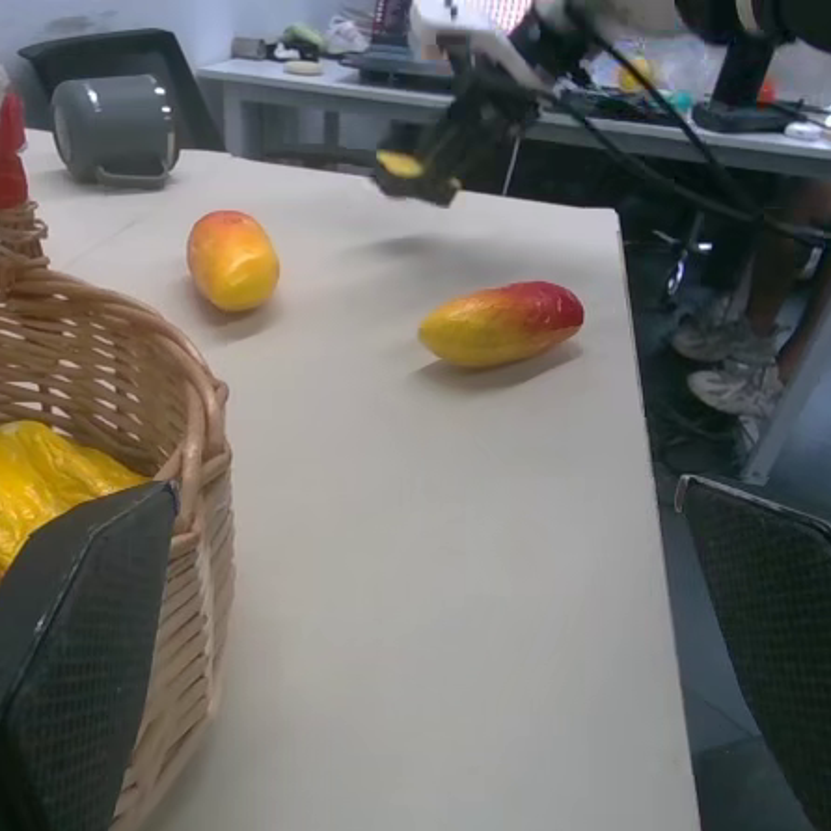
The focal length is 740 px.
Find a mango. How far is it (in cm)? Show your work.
Location: (505, 325)
Edge pixels: (494, 289), (510, 362)
Apparent span = √((510 − 494)² + (362 − 289)²) = 75 px
Physical span ≈ 4.4 cm
Depth = focal length × physical span / apparent span = 740 × 4.4 / 75 = 43.4 cm
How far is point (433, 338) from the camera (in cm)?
42.5
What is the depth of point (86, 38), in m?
0.964
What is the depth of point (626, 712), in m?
0.256
